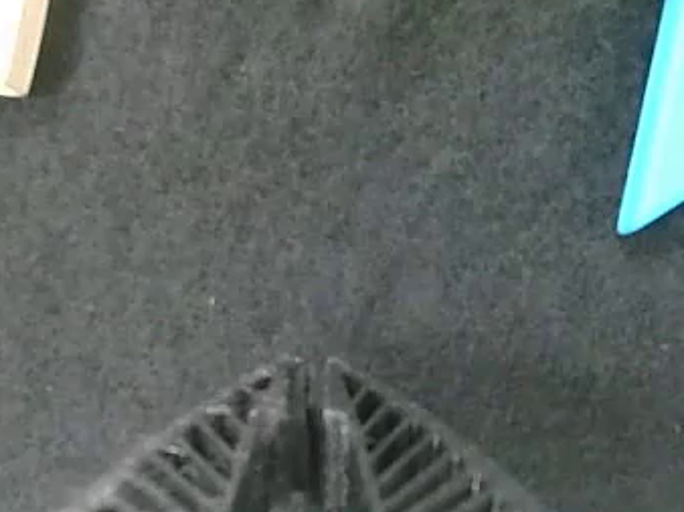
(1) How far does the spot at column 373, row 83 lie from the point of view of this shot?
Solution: roughly 15.2 centimetres
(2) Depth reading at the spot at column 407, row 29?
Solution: roughly 15.2 centimetres
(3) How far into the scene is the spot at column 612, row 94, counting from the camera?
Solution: roughly 15.1 centimetres
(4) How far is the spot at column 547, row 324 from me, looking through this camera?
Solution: roughly 14.8 centimetres
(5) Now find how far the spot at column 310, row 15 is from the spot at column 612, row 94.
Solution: roughly 5.1 centimetres
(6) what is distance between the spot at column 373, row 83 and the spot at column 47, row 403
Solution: roughly 7.4 centimetres
